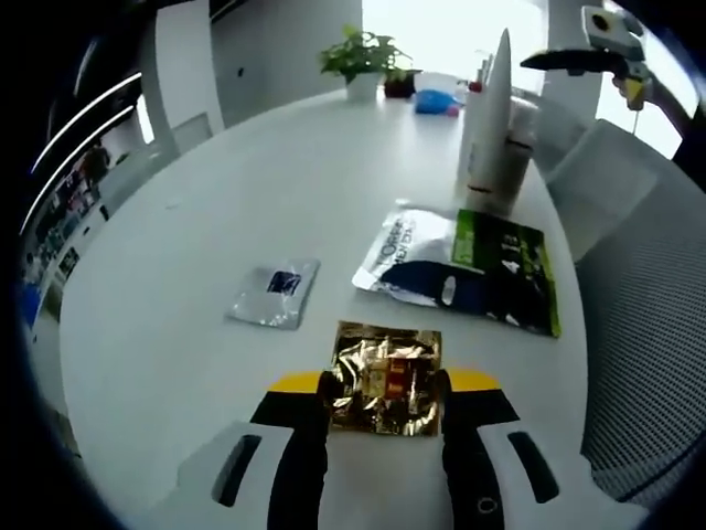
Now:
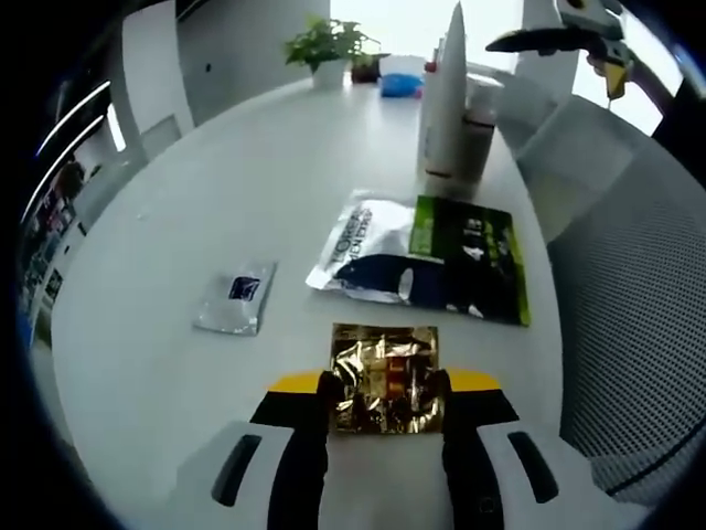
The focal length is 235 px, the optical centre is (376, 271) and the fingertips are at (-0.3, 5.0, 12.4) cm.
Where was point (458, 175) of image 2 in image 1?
[497, 191]
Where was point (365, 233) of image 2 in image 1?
[410, 240]
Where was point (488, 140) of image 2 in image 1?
[526, 161]
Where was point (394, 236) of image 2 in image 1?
[437, 245]
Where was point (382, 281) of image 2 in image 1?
[425, 286]
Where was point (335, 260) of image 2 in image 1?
[381, 263]
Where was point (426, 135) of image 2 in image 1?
[470, 151]
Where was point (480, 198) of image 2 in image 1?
[515, 215]
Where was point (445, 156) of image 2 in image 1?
[487, 172]
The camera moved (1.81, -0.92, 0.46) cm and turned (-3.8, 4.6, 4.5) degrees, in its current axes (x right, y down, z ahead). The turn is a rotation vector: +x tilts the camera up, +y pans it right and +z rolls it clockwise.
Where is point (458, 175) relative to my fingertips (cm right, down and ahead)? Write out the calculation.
Match in image 1: (497, 191)
Lens distortion: too large to triangulate
Depth by eye ~ 18.5 cm
Right of the camera ~ 7.2 cm
Down from the camera ~ -8.5 cm
From the fingertips = (right, down, depth) - fingertips = (7.2, -8.5, 18.5) - (-0.3, 5.0, 12.4) = (7.5, -13.5, 6.1) cm
Would closing now pinch that exact spot? no
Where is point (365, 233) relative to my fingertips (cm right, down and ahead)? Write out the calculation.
Match in image 1: (410, 240)
Lens distortion: small
With the camera's turn undone = (410, 240) rotated by (3.8, -4.6, -4.5) degrees = (388, 222)
Disparity in x = 388 - 365 = 23 px
Pixels from centre = 388 - 376 = 12 px
Depth = (focal length * move right - pixels from centre * move ahead) / disparity = (235 * 1.81 - 12 * 0.46) / 23 = (425.35 - 5.52) / 23 = 419.83 / 23 = 18.3 cm
Right of the camera = (x - centre x) * depth / focal length = (365 - 376) * 18.3 / 235 = -0.9 cm
Down from the camera = (y - centre y) * depth / focal length = (233 - 271) * 18.3 / 235 = -3.0 cm
From the fingertips = (right, down, depth) - fingertips = (-0.9, -3.0, 18.3) - (-0.3, 5.0, 12.4) = (-0.6, -8.0, 5.9) cm
Would closing now pinch that exact spot? no
